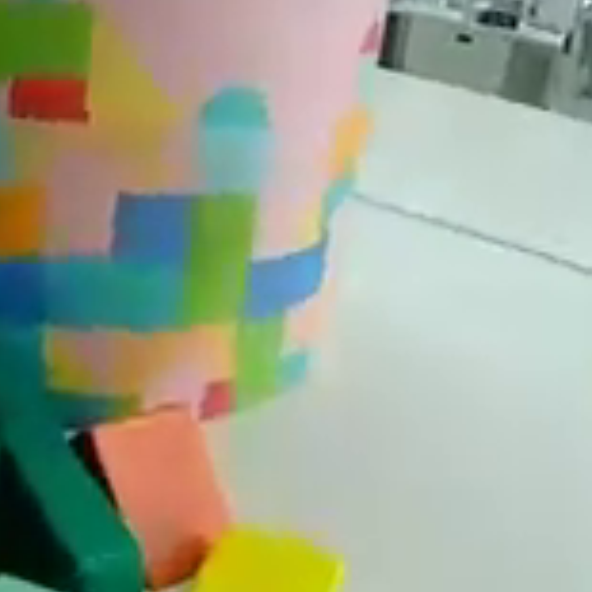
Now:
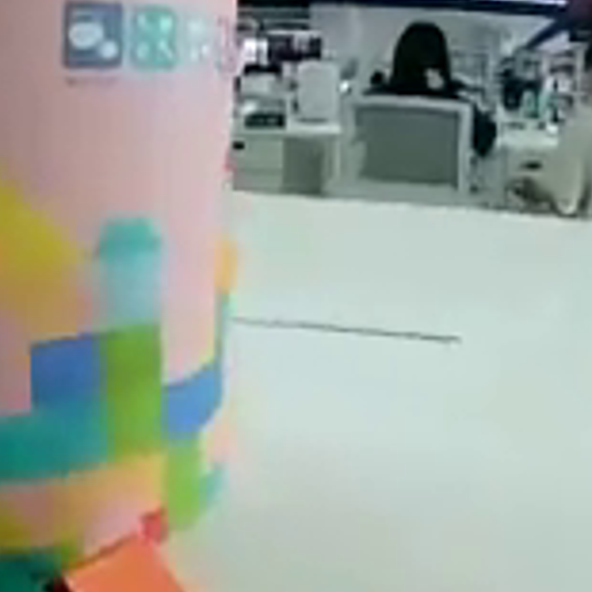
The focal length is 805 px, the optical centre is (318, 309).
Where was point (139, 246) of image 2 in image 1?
[247, 118]
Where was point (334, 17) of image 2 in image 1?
out of view
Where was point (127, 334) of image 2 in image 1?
[220, 202]
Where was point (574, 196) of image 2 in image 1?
out of view
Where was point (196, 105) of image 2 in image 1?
out of view
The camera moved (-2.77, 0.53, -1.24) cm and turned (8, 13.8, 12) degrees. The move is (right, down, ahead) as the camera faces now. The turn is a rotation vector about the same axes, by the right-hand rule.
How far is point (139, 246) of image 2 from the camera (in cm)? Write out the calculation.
Match in image 1: (247, 118)
Lens distortion: small
Without the rotation = (247, 118) rotated by (-8, -13.8, -12) degrees = (20, 266)
Parallax in x = 20 − 139 = -119 px
Pixels from centre = 20 − 318 = -298 px
Depth = (focal length × move right − pixels from centre × move ahead) / parallax = (805 × (-2.77) − (-298) × (-1.24)) / (-119) = (-2229.85 − 369.52) / (-119) = -2599.37 / (-119) = 21.8 cm
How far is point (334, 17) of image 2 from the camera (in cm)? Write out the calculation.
Match in image 1: out of view, so can't triangulate
Depth ≈ 567.8 cm
